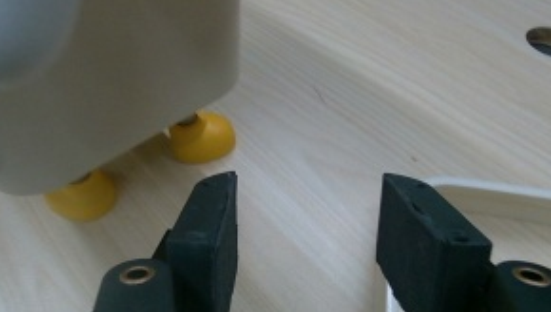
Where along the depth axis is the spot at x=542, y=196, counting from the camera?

25.5 cm from the camera.

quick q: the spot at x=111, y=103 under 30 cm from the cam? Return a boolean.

True

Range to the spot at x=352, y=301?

The spot at x=352, y=301 sits about 22.5 cm away.

